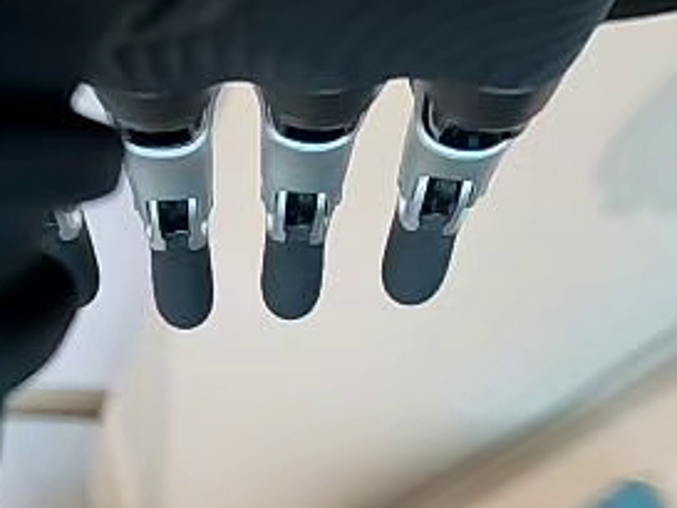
how much deeper in the frame is the surface at (670, 157) than the surface at (167, 117)
Report lengths in meters. -> The surface at (670, 157) is 0.096 metres farther back.
how much deeper in the frame is the surface at (663, 43) than the surface at (60, 266)
Report lengths in meters. -> The surface at (663, 43) is 0.130 metres farther back.
